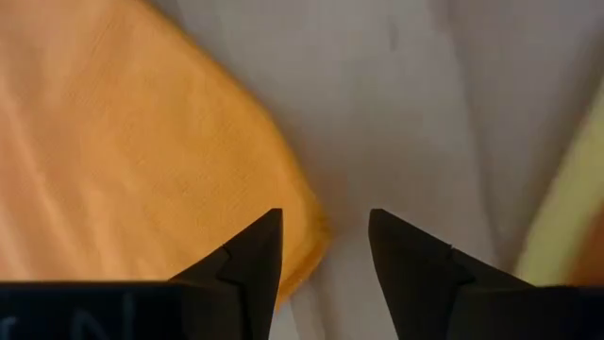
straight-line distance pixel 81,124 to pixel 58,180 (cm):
4
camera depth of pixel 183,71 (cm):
14
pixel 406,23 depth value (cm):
12
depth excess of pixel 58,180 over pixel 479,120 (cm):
5
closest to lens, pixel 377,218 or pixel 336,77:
pixel 377,218
